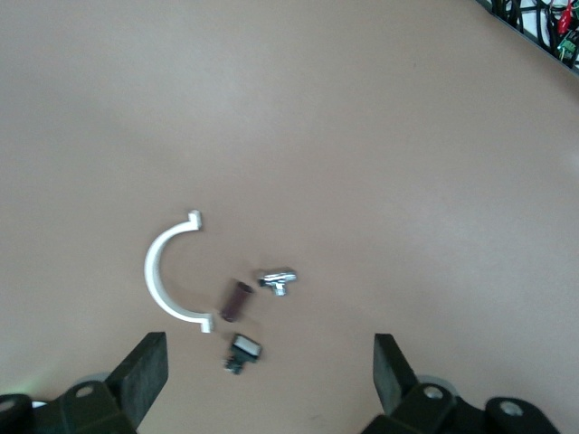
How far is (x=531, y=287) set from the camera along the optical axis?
565 mm

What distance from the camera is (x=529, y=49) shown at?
0.514 m

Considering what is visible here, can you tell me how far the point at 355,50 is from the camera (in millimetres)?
523

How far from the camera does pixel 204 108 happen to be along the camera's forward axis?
0.543 m

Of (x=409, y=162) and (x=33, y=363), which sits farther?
(x=33, y=363)

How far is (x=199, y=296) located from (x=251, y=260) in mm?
108

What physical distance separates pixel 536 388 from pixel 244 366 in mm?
497

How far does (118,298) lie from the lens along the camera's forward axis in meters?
0.593

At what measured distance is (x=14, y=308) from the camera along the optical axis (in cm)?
60.3

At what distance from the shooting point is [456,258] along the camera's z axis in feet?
1.844

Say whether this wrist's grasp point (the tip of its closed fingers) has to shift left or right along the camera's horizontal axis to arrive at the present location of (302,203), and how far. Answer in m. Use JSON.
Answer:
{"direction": "right", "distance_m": 0.027}

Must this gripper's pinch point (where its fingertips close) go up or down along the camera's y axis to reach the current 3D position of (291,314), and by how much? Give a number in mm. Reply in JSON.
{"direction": "down", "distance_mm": 94}

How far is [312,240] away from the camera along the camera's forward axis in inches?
22.30

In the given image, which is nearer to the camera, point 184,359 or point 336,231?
point 336,231

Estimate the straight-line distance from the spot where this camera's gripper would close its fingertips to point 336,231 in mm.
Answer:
409

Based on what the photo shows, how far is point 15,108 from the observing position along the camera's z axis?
0.553m

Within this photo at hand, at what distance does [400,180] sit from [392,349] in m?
0.447

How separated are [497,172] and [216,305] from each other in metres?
0.497

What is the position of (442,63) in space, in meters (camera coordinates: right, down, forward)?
(0.225, -0.235, 0.521)

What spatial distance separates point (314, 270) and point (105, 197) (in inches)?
14.22

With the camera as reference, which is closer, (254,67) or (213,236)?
(254,67)

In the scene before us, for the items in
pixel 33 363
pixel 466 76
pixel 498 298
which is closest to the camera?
pixel 466 76

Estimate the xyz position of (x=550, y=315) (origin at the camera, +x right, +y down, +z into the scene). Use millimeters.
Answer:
(424, 155, 570)

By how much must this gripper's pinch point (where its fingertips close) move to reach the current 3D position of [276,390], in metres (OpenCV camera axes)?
(-0.017, 0.232, 0.443)

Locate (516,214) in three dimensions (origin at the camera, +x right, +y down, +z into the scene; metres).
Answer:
(0.353, -0.010, 0.549)

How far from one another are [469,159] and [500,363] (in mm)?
348

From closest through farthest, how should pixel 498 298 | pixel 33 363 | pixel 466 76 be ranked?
pixel 466 76 → pixel 498 298 → pixel 33 363
